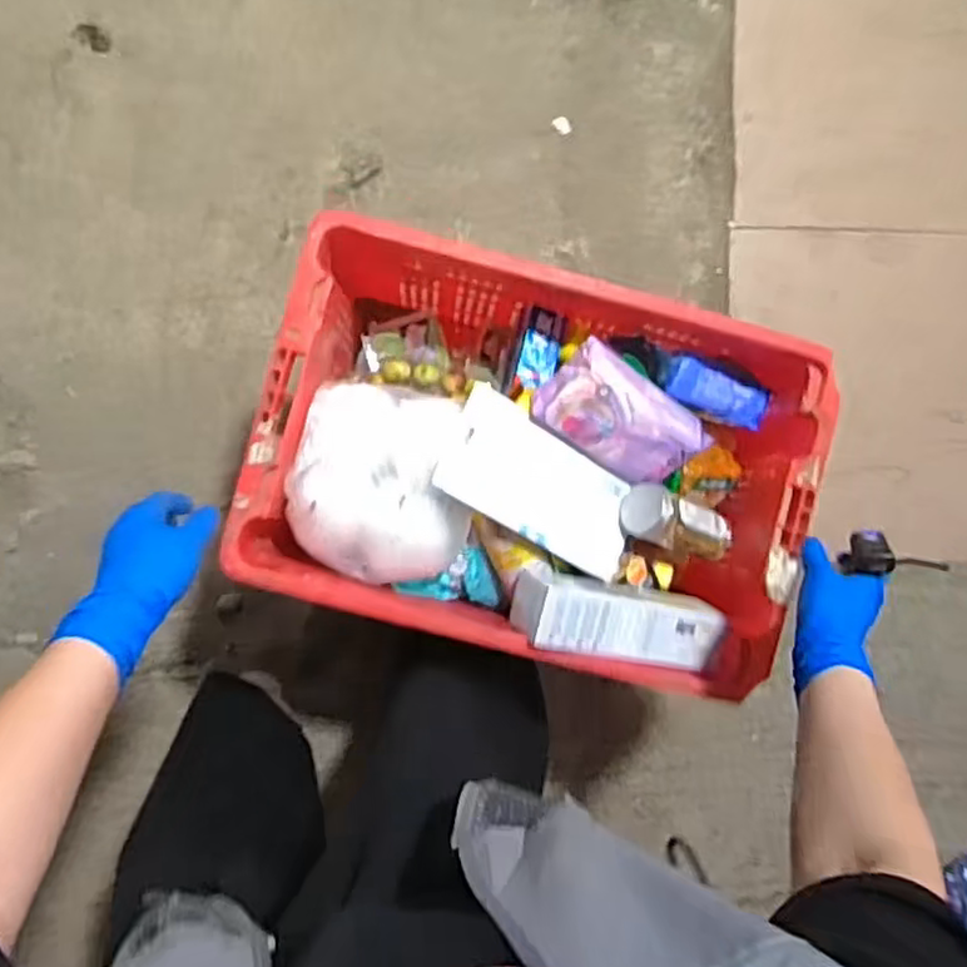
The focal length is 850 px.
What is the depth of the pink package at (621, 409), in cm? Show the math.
Edge pixels: (558, 369), (680, 467)
Actual size ≈ 17.2 cm
Size in the image = √((680 − 558)² + (467 − 369)²) = 156 px
Distance = focal length × actual size / size in the image = 850 × 17.2 / 156 = 93.7 cm
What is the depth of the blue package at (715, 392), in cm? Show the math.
Edge pixels: (665, 370), (764, 418)
Actual size ≈ 13.1 cm
Size in the image = √((764 − 665)² + (418 − 370)²) = 110 px
Distance = focal length × actual size / size in the image = 850 × 13.1 / 110 = 101.2 cm
